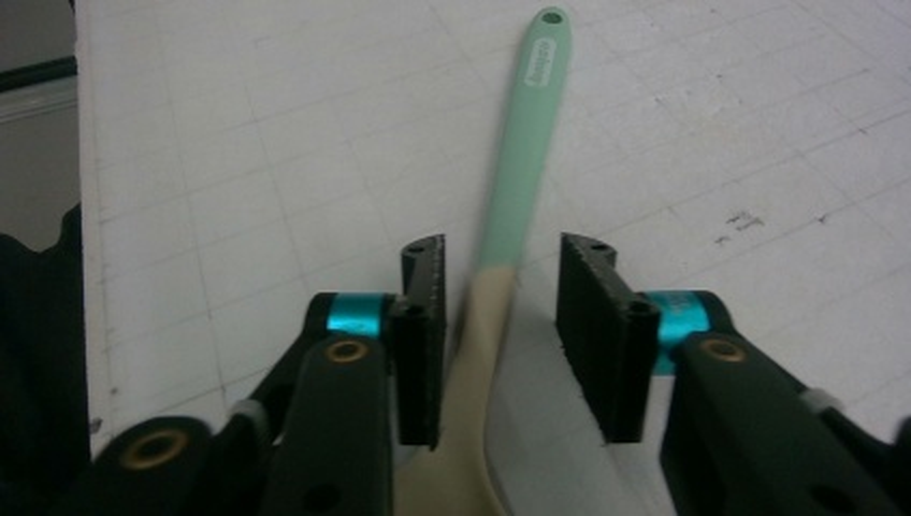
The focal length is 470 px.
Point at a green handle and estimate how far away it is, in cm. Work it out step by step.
Location: (536, 93)
Edge pixels: (503, 134), (549, 144)
Size in the image = √((549 − 503)² + (144 − 134)²) = 47 px
Physical size ≈ 1.4 cm
Depth = focal length × physical size / size in the image = 470 × 1.4 / 47 = 14.0 cm
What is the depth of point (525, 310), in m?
0.113
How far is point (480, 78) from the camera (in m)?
0.157
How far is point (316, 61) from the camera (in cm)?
16.4
